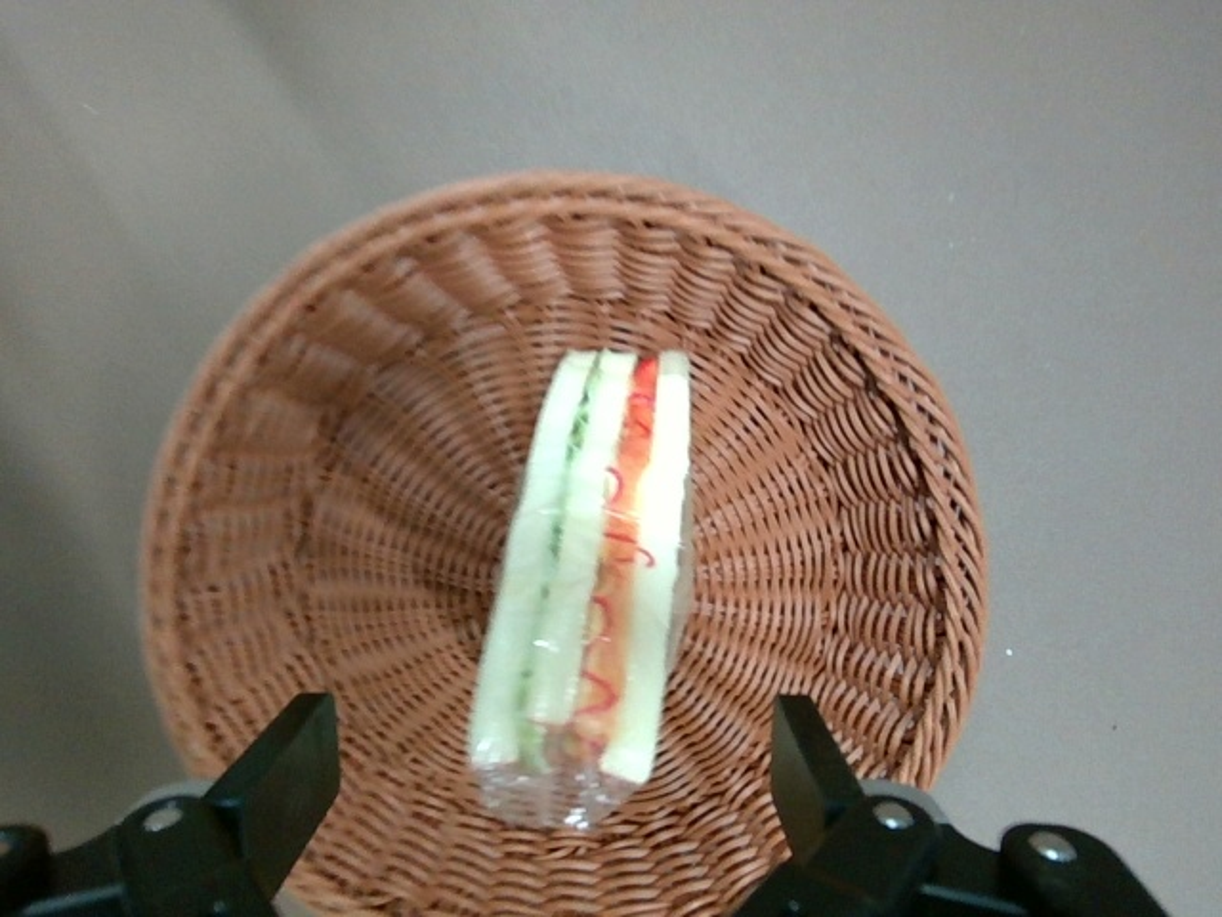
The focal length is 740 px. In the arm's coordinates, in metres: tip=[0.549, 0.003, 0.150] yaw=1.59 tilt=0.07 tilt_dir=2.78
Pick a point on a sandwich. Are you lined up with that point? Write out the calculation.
Sandwich: pixel (594, 574)
Where the gripper would land: (565, 661)
Error right in the picture ≈ 0.007 m
Error up in the picture ≈ 0.018 m
Picture right, in the arm's axes = (cos(yaw), sin(yaw)) = (cos(1.59), sin(1.59)) = (-0.019, 1.000)
Picture up, in the arm's axes = (-sin(yaw), cos(yaw)) = (-1.000, -0.019)
Move = error right × picture right + error up × picture up = 0.007 × (-0.019, 1.000) + 0.018 × (-1.000, -0.019) = (-0.018, 0.007) m
New position = tip + move = (0.549, 0.003) + (-0.018, 0.007) = (0.531, 0.010) m
Length of the move = √((-0.018)² + 0.007²) = 0.019 m
Lined up (within 0.02 m)? 0.019 < 0.02, so yes
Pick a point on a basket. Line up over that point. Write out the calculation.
Basket: pixel (306, 440)
Where the gripper would land: (565, 661)
Error right in the picture ≈ -0.102 m
Error up in the picture ≈ 0.052 m
Picture right, in the arm's axes = (cos(yaw), sin(yaw)) = (cos(1.59), sin(1.59)) = (-0.019, 1.000)
Picture up, in the arm's axes = (-sin(yaw), cos(yaw)) = (-1.000, -0.019)
Move = error right × picture right + error up × picture up = -0.102 × (-0.019, 1.000) + 0.052 × (-1.000, -0.019) = (-0.050, -0.103) m
New position = tip + move = (0.549, 0.003) + (-0.050, -0.103) = (0.499, -0.100) m
Length of the move = √((-0.050)² + (-0.103)²) = 0.114 m
Already lined up (within 0.02 m)? 0.114 ≥ 0.02, so no
